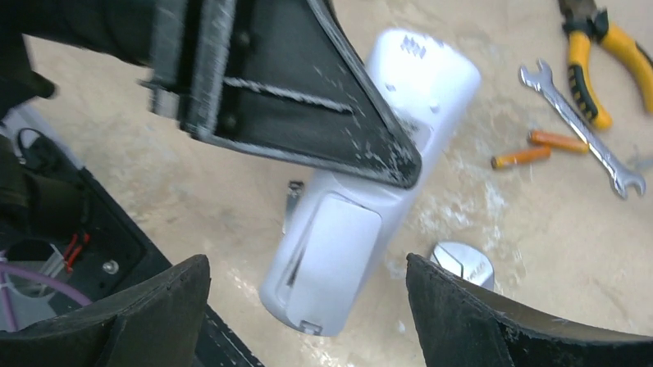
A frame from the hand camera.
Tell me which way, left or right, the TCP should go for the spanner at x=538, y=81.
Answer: right
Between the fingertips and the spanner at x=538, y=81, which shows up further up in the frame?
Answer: the spanner at x=538, y=81
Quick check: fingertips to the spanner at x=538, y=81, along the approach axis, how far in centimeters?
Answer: roughly 19.7 cm
